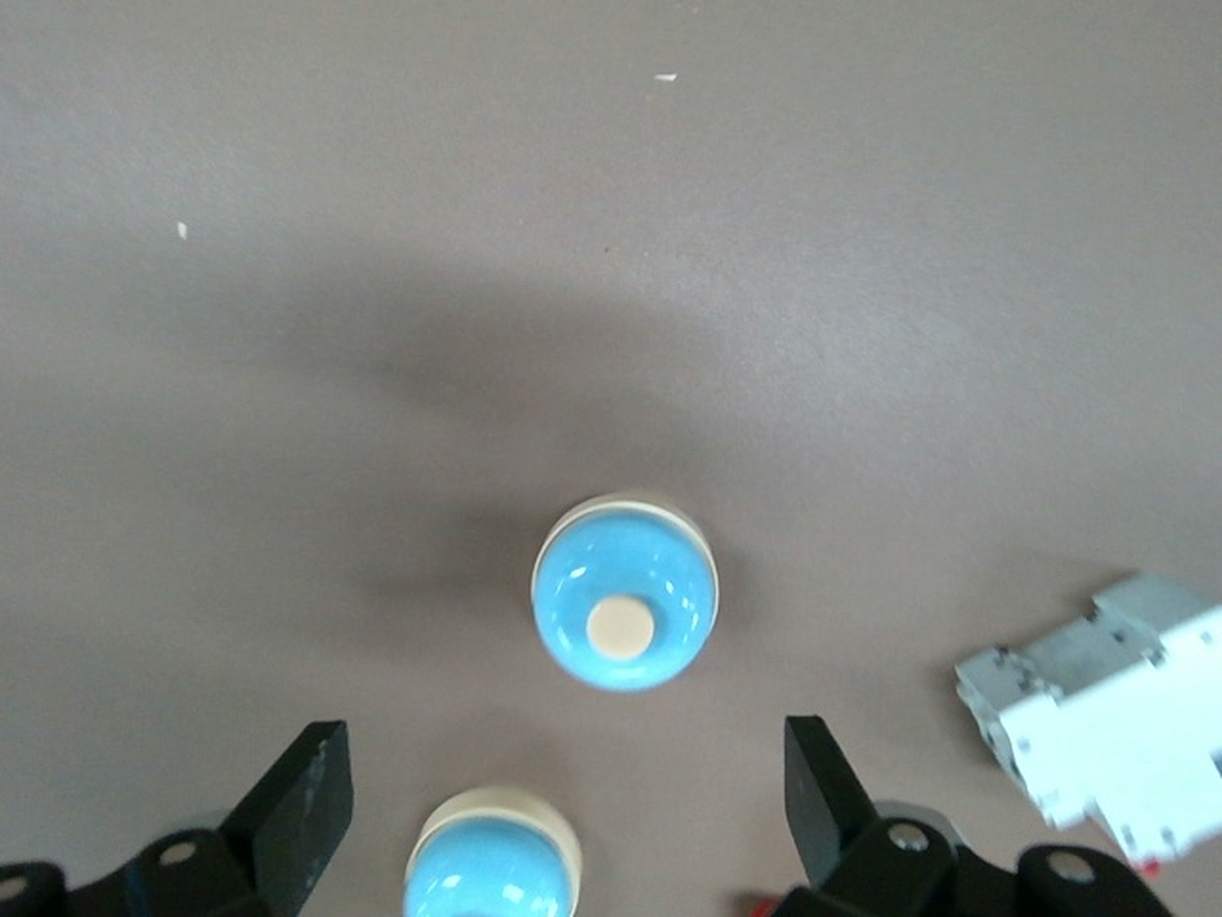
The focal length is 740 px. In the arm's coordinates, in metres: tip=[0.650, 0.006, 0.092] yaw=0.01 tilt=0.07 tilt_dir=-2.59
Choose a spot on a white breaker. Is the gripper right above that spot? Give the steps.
White breaker: pixel (1100, 715)
Where the gripper would land: (590, 631)
Gap right in the picture ≈ 0.151 m
Gap up in the picture ≈ -0.026 m
Picture right, in the arm's axes = (cos(yaw), sin(yaw)) = (cos(0.01), sin(0.01)) = (1.000, 0.010)
Picture up, in the arm's axes = (-sin(yaw), cos(yaw)) = (-0.010, 1.000)
Move = gap right × picture right + gap up × picture up = 0.151 × (1.000, 0.010) + (-0.026) × (-0.010, 1.000) = (0.151, -0.024) m
New position = tip + move = (0.650, 0.006) + (0.151, -0.024) = (0.801, -0.018) m
Length of the move = √(0.151² + (-0.024)²) = 0.153 m
Lined up (within 0.02 m)? 0.153 ≥ 0.02, so no
